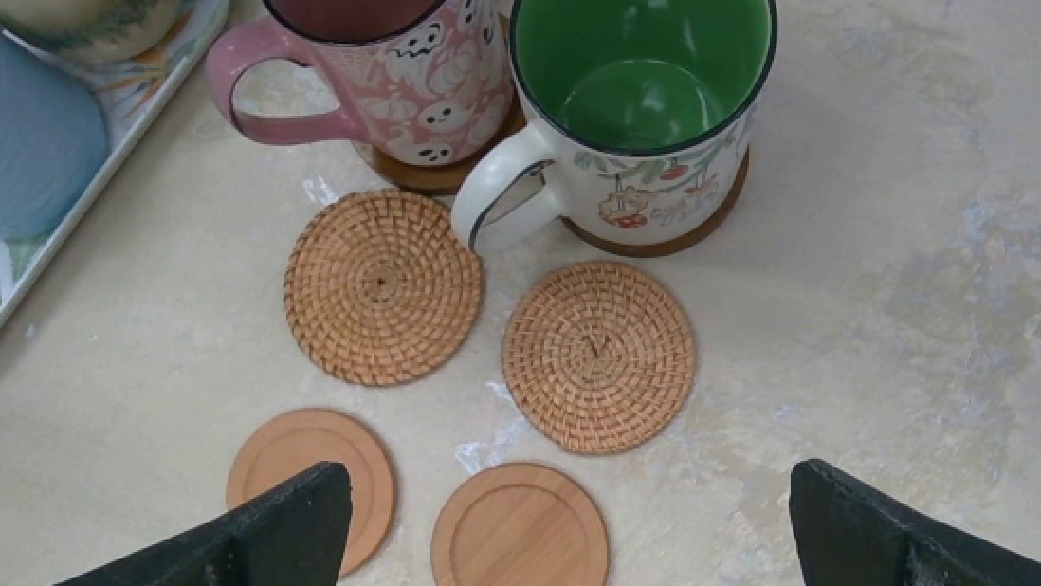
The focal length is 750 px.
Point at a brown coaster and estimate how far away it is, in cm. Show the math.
Pixel: (382, 289)
Endpoints: (328, 206), (431, 370)
Size in the image = √((431 - 328)² + (370 - 206)²) = 194 px
Actual size ≈ 10.8 cm
Distance from the camera = focal length · actual size / size in the image = 750 · 10.8 / 194 = 41.8 cm
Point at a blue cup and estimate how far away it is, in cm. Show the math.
Pixel: (33, 139)
Endpoints: (32, 54), (32, 236)
Size in the image = 236 - 54 = 182 px
Actual size ≈ 9.3 cm
Distance from the camera = focal length · actual size / size in the image = 750 · 9.3 / 182 = 38.3 cm
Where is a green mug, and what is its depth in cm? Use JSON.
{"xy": [643, 29], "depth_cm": 34.7}
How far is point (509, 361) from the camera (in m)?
0.386
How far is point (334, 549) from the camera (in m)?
0.140
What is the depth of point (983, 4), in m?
0.394
